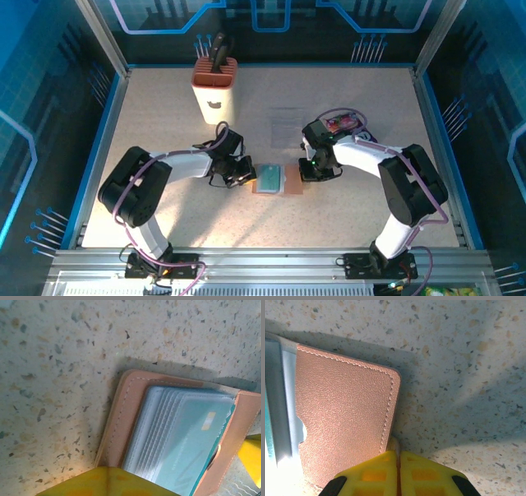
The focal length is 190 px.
Query: State whether the cards at pixel (188, 442) appears left or right of the gripper.
[a] left [b] right
Result: b
Query: Operator question: how far should I jog the arm left/right and up/down to center on the holder at pixel (126, 407)?
[a] right 1 cm, then up 4 cm [b] right 1 cm, then down 4 cm
Result: a
Query: Please tell me the depth of the cards at pixel (188, 442) as seen from the camera.
[a] 10 cm [b] 17 cm [c] 3 cm [d] 6 cm
Result: a
